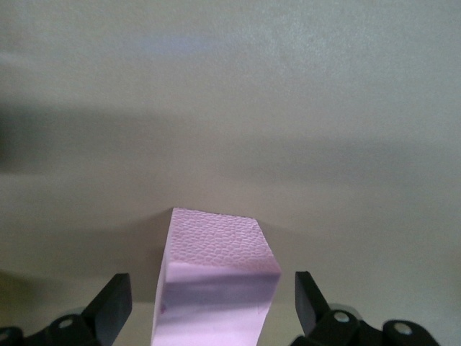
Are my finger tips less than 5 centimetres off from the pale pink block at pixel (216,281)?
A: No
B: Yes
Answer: B
